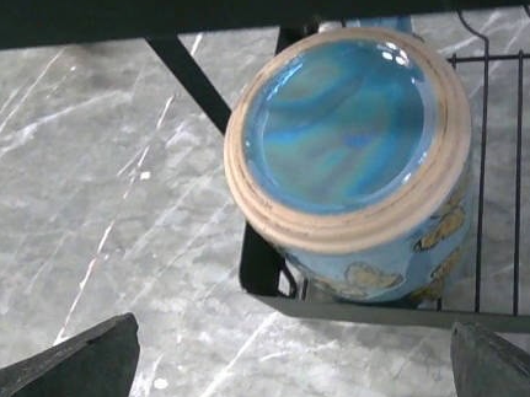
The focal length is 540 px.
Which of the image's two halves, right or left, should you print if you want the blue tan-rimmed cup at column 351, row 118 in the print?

right

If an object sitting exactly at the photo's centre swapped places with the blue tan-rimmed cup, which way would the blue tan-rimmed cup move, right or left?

left

